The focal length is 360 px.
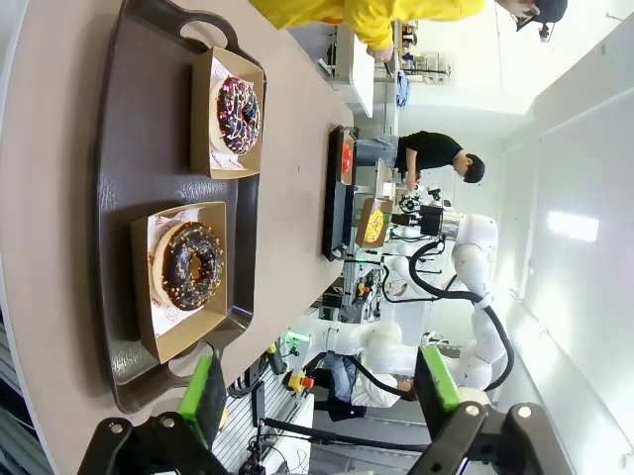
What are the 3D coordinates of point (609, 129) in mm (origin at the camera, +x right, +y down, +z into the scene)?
(2342, -907, 2063)

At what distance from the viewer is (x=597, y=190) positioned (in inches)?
90.16

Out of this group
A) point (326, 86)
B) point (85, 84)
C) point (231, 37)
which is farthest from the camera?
point (326, 86)

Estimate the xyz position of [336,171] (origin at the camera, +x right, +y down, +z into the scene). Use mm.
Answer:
(54, -190, 946)

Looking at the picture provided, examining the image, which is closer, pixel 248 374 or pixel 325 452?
pixel 248 374

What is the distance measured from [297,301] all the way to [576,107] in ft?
11.175

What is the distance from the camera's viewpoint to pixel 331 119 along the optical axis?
3.106ft

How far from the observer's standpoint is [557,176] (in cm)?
310.5

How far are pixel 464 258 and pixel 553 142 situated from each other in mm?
3266

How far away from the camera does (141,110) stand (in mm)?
291

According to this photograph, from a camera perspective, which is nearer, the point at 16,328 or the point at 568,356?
the point at 16,328

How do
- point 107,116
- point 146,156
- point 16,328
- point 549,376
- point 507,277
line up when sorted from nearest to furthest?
point 16,328 → point 107,116 → point 146,156 → point 549,376 → point 507,277

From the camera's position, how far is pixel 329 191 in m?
0.970

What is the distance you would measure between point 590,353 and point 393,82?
325.5 cm

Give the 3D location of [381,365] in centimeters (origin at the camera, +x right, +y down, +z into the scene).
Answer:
(21.0, 39.3, 108.7)

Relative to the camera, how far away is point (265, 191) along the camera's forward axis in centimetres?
59.3

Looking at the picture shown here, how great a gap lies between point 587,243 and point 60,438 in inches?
131.65

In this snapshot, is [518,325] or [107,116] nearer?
[107,116]

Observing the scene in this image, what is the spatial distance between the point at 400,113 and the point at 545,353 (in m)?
3.364

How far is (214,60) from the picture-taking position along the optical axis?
349 millimetres

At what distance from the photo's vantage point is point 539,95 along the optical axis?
349.1 centimetres

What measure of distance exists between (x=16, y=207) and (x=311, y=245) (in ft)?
2.399

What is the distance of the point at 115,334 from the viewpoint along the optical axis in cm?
29.1
